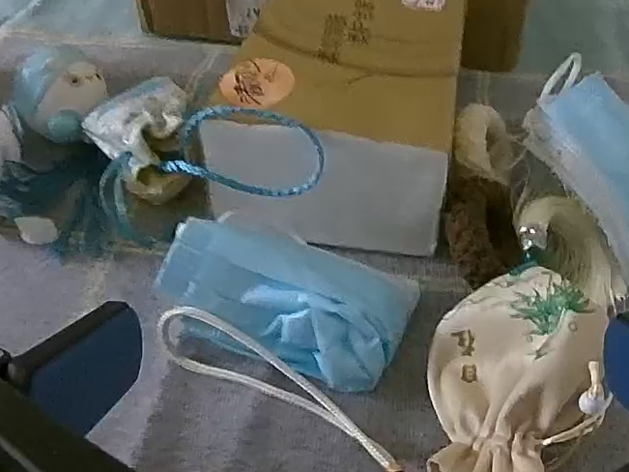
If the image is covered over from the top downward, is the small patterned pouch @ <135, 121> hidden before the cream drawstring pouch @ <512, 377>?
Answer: yes
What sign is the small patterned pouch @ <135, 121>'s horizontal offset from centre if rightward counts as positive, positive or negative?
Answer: negative
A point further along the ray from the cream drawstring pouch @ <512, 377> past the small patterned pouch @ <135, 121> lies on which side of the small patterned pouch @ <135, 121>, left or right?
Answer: left
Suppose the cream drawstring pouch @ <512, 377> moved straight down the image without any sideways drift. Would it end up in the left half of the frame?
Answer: no
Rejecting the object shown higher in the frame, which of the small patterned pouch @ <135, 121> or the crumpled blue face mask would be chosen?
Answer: the crumpled blue face mask
